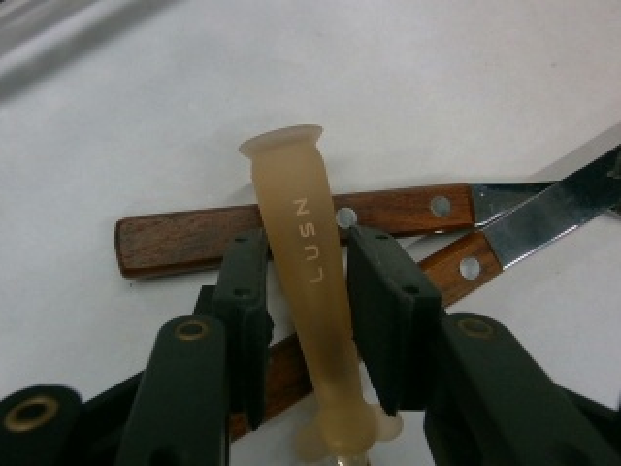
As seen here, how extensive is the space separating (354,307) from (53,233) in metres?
0.08

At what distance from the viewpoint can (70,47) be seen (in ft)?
0.38

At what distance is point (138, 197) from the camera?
0.380 ft

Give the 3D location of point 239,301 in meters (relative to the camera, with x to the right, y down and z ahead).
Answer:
(-0.011, 0.011, 0.067)

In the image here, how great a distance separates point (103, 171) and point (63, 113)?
0.02 metres

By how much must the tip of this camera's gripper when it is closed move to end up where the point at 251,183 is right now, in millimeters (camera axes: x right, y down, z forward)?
(-17, -22, 7)

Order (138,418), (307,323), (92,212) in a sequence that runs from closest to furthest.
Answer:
1. (138,418)
2. (307,323)
3. (92,212)

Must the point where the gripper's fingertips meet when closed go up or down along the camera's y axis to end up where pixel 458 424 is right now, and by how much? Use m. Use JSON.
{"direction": "down", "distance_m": 0.020}

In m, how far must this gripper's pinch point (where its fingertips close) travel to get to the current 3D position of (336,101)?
0.05

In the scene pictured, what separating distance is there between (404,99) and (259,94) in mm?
45

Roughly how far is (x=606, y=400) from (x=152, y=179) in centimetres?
14.7

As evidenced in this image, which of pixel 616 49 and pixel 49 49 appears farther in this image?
pixel 616 49

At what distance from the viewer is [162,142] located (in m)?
0.12

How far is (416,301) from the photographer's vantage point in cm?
6.9

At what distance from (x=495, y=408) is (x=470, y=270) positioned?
7.2 centimetres

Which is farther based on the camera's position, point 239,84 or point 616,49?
point 616,49

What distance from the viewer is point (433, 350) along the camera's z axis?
6.9 cm

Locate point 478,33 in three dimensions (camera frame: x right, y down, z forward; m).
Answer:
(0.053, -0.063, 0.138)

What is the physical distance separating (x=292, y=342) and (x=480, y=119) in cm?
8.9

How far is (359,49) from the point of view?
132mm

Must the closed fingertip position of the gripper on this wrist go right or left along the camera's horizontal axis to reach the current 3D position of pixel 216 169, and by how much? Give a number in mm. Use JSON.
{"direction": "left", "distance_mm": 27}

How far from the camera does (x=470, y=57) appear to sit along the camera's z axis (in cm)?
13.7

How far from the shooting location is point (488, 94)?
0.448 ft

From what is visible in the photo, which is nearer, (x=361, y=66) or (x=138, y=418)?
(x=138, y=418)

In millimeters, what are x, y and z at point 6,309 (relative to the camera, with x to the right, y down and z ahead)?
(-82, 21, 106)

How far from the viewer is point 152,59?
0.12 metres

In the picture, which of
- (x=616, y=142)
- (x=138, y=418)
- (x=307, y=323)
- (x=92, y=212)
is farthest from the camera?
(x=616, y=142)
